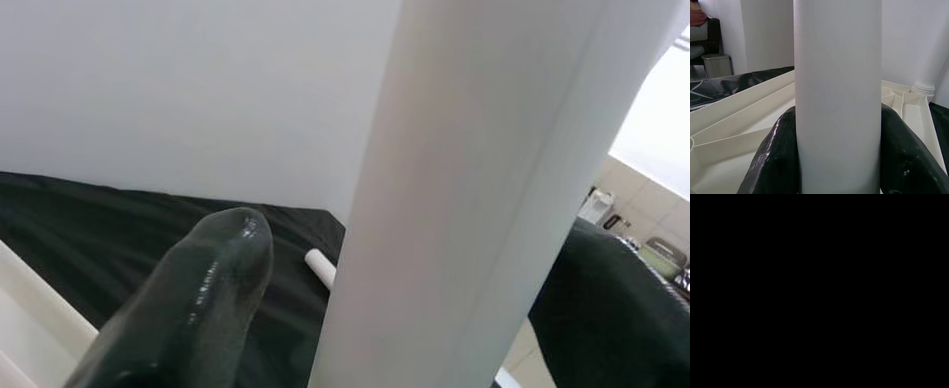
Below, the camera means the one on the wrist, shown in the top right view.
Q: I'm wondering how far the spot at pixel (924, 47) is from the spot at pixel (808, 139). In inches, please.
A: 17.6 inches.
Q: Roughly how far is the spot at pixel (798, 69) from the spot at pixel (803, 41) in the actual scene in inches?
A: 0.4 inches.
Q: please estimate depth for the spot at pixel (803, 41)
In inches, please.
A: 2.4 inches.
Q: Estimate how far from the lens the spot at pixel (921, 34) is. In inches, please.
A: 15.6 inches.
Q: Range to the spot at pixel (943, 54) in inches?
A: 14.3 inches.
